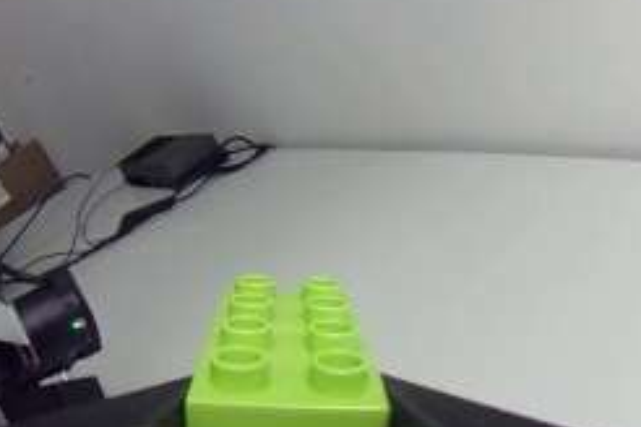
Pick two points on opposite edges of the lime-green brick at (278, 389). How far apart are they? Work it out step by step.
True size ≈ 3.4 cm
Opposite edges: (188, 389), (381, 389)
Size in pixels = 381 - 188 = 193 px
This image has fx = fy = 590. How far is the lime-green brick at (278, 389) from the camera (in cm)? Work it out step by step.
Distance = focal length * true size / size in pixels = 590 * 3.4 / 193 = 10.4 cm
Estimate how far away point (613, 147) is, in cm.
58.9
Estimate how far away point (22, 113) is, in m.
2.185
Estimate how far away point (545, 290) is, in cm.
46.7
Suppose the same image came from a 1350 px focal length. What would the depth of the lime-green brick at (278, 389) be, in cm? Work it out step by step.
Distance = focal length * true size / size in pixels = 1350 * 3.4 / 193 = 23.8 cm
